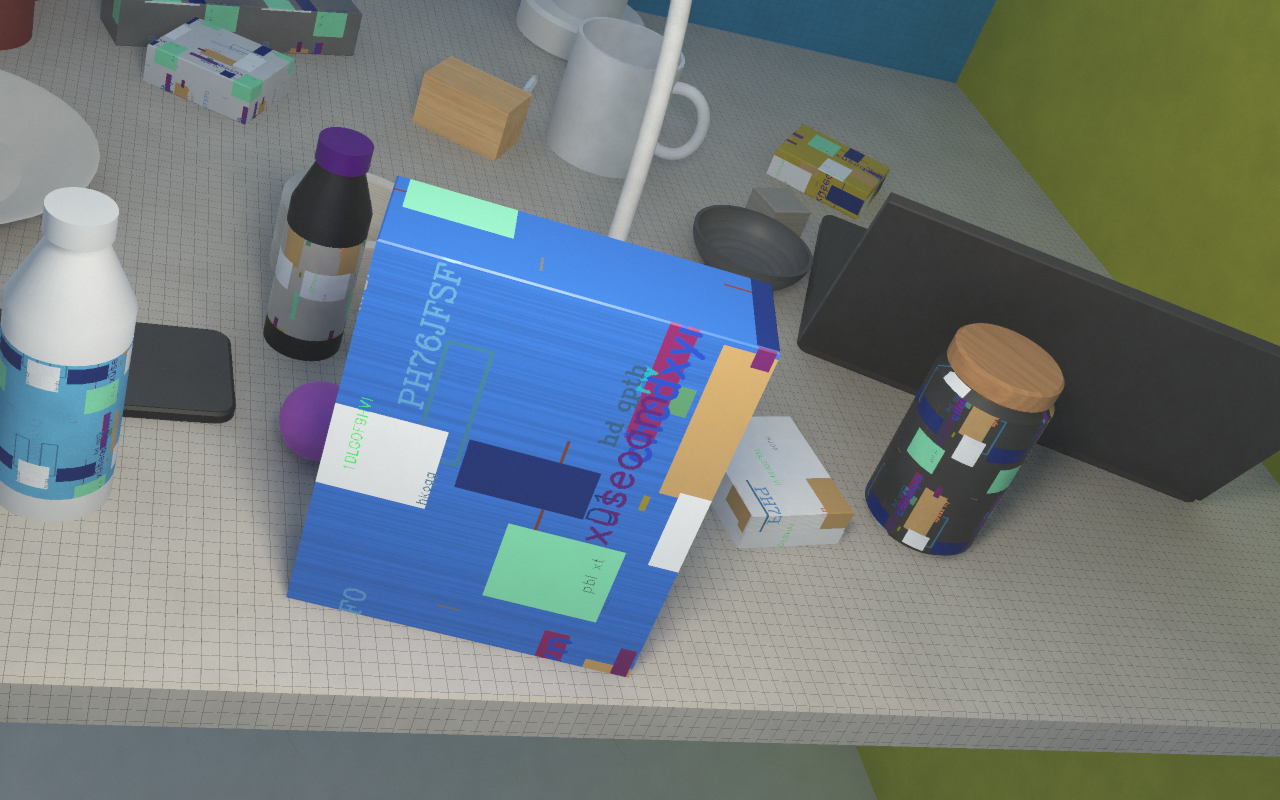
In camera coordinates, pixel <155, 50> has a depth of 101 cm.
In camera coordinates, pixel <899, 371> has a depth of 101 cm.
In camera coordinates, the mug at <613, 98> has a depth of 110 cm.
